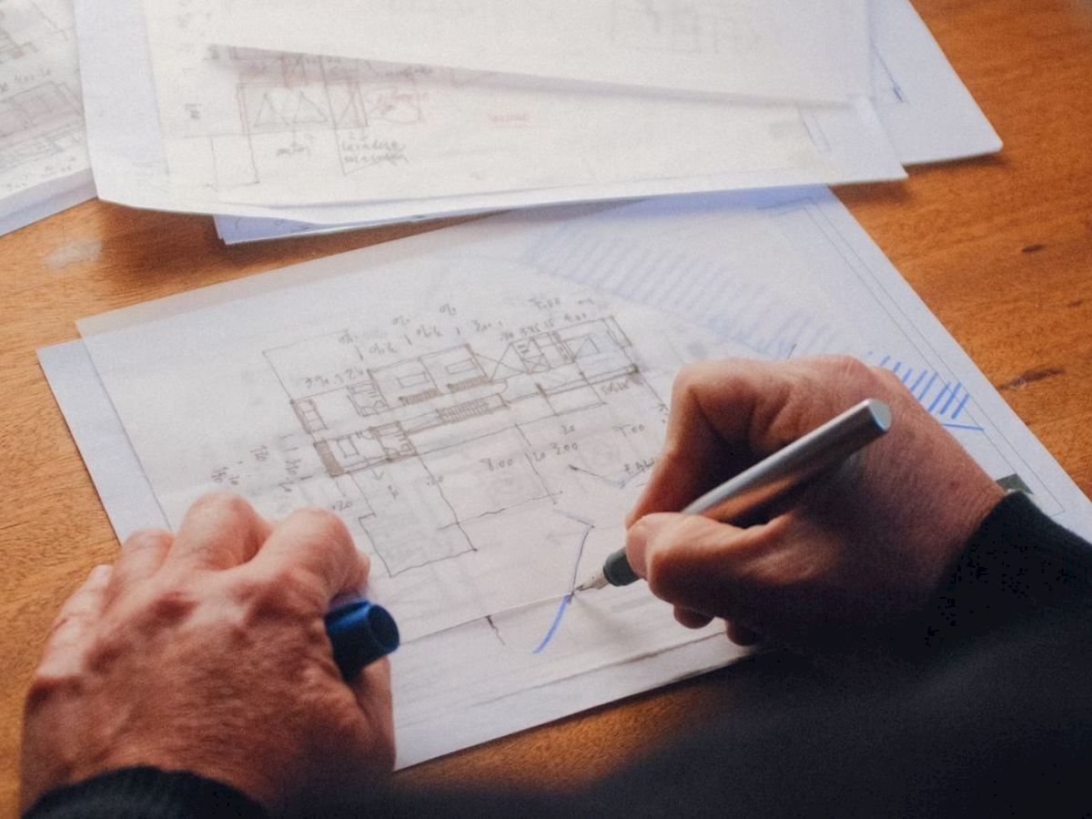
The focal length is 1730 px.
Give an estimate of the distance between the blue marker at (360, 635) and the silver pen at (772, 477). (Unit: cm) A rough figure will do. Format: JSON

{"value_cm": 14}

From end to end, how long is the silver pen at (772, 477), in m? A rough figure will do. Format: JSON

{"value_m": 0.12}

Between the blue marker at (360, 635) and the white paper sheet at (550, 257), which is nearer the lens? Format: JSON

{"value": "blue marker"}

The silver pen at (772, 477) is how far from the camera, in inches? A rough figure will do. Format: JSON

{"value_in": 22}

